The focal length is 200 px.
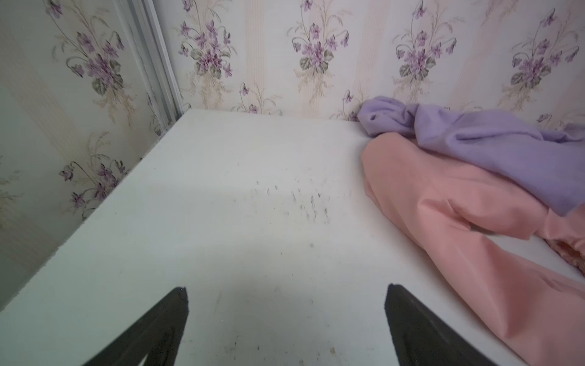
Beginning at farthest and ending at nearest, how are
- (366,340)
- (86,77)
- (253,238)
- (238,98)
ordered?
(238,98), (86,77), (253,238), (366,340)

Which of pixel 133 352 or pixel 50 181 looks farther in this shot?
pixel 50 181

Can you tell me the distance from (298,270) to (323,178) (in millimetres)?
146

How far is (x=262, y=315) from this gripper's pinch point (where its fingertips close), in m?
0.12

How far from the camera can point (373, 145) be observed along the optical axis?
12.34 inches

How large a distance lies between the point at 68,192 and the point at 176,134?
0.17 meters

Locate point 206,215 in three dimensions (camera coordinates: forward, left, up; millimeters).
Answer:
(264, 105, -42)

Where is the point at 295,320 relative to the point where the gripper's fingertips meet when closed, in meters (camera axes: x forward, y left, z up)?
(0.092, -0.007, -0.067)

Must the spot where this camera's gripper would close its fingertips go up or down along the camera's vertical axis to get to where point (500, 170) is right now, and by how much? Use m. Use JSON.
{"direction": "up", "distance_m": 0.060}

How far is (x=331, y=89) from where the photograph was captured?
45.9 cm

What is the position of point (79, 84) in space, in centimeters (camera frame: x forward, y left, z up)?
(29.6, 30.2, 13.0)

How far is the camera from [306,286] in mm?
207

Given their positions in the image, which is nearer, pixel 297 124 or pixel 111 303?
pixel 111 303

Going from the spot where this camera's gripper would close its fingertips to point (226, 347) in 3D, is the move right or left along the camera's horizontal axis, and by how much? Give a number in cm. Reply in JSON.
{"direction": "left", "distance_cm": 5.1}

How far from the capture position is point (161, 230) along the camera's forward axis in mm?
246

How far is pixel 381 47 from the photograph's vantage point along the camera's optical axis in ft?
1.37

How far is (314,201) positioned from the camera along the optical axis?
0.945ft

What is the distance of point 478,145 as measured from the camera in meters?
0.23

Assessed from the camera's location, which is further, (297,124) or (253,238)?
(297,124)

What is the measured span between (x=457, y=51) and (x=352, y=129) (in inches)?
9.80

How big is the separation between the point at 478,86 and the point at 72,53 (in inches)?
28.63

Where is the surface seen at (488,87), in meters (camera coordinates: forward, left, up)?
(0.443, -0.433, 0.186)

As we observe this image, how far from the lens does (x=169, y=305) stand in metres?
0.08

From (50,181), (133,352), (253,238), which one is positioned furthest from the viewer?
(50,181)

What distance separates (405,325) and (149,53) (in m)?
0.53

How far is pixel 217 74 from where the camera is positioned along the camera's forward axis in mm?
457

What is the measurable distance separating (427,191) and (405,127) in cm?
16.7
